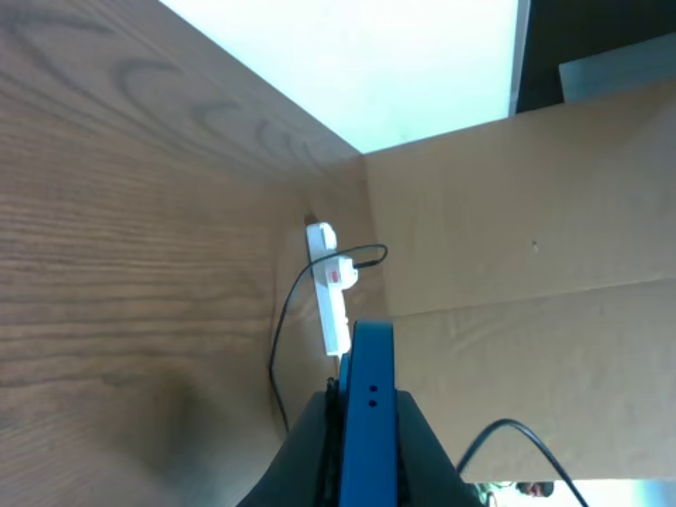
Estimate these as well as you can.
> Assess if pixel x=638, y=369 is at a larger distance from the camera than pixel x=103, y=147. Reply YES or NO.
YES
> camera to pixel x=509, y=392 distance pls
100.1 cm
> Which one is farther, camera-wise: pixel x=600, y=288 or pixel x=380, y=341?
pixel x=600, y=288
